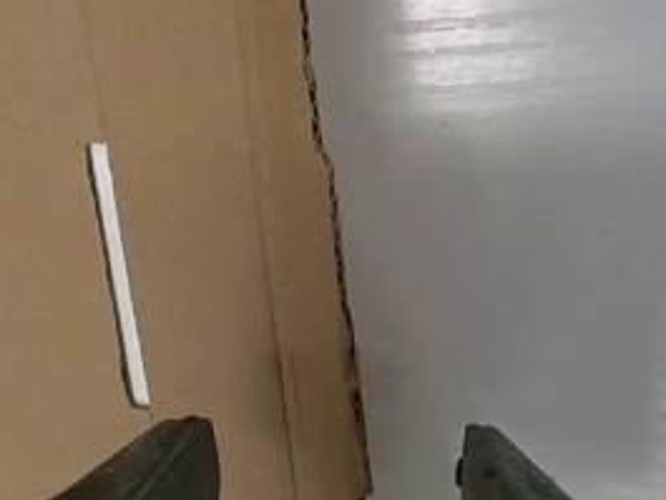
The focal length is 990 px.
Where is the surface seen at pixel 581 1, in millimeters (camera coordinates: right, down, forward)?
(38, -38, 152)

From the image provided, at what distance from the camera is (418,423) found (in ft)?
0.578

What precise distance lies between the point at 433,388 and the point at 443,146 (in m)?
0.043

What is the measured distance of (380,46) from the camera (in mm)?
162

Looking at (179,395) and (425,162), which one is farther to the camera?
(179,395)

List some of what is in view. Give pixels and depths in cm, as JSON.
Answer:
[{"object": "thin white slit", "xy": [121, 277], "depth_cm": 18.3}]

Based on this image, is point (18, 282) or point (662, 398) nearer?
point (662, 398)

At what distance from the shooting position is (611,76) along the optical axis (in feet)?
0.505

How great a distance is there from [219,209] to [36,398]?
2.24 inches

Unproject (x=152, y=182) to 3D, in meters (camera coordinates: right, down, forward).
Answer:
(-0.032, -0.012, 0.177)

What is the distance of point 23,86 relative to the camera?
0.588 ft

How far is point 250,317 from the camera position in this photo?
17.8cm

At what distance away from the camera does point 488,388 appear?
17.1 cm

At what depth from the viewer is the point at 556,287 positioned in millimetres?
164

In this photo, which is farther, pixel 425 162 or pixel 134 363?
pixel 134 363

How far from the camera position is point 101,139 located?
0.583 feet

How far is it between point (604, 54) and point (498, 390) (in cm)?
5.9
